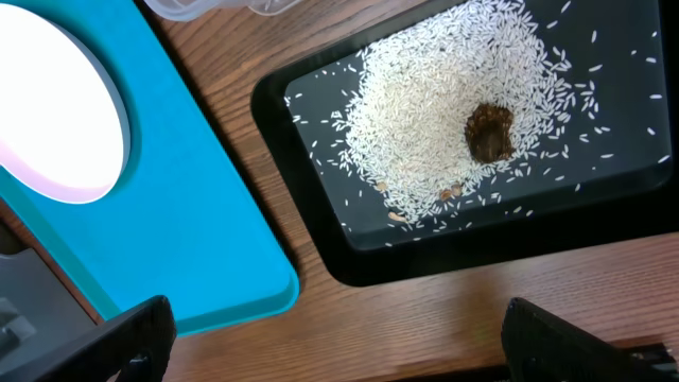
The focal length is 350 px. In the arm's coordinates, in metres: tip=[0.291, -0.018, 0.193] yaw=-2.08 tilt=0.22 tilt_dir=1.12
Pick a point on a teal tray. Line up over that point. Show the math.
Teal tray: at (173, 239)
Spot straight below the gripper: (392, 129)
Offset right in the picture ≈ -0.231 m
Offset up in the picture ≈ -0.139 m
Picture right, in the arm's axes = (cos(yaw), sin(yaw)) = (cos(-2.08), sin(-2.08)) = (-0.487, -0.873)
Picture up, in the arm's axes = (-sin(yaw), cos(yaw)) = (0.873, -0.487)
Move = offset right × picture right + offset up × picture up = -0.231 × (-0.487, -0.873) + (-0.139) × (0.873, -0.487) = (-0.009, 0.269) m
Target = tip + move = (0.291, -0.018) + (-0.009, 0.269) = (0.282, 0.251) m
Length of the move = √((-0.009)² + 0.269²) = 0.269 m
Lined up already (within 0.02 m)? 0.269 ≥ 0.02, so no
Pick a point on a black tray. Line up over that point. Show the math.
Black tray: at (621, 208)
Spot straight below the gripper: (392, 129)
Offset right in the picture ≈ 0.170 m
Offset up in the picture ≈ -0.047 m
Picture right, in the arm's axes = (cos(yaw), sin(yaw)) = (cos(-2.08), sin(-2.08)) = (-0.487, -0.873)
Picture up, in the arm's axes = (-sin(yaw), cos(yaw)) = (0.873, -0.487)
Move = offset right × picture right + offset up × picture up = 0.170 × (-0.487, -0.873) + (-0.047) × (0.873, -0.487) = (-0.124, -0.126) m
Target = tip + move = (0.291, -0.018) + (-0.124, -0.126) = (0.167, -0.144) m
Length of the move = √((-0.124)² + (-0.126)²) = 0.177 m
Lined up already (within 0.02 m)? 0.177 ≥ 0.02, so no
